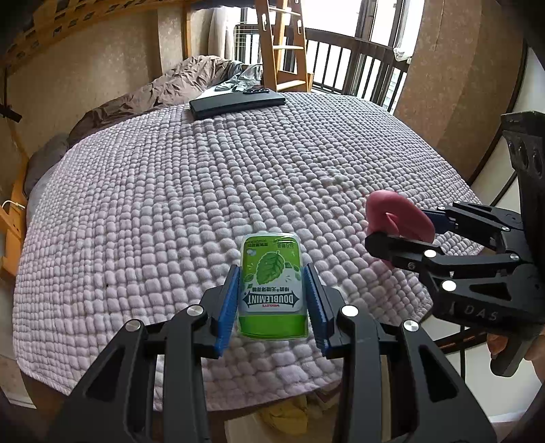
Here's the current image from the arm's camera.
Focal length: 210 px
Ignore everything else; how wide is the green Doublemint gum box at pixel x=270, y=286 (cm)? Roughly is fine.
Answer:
3 centimeters.
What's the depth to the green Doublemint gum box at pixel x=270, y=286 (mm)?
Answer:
105 millimeters.
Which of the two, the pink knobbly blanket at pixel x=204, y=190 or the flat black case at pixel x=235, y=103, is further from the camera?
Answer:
The flat black case.
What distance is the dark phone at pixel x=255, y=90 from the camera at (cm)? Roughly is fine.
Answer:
34 centimeters.
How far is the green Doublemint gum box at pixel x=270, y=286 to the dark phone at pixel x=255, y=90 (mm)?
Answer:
365 millimeters.
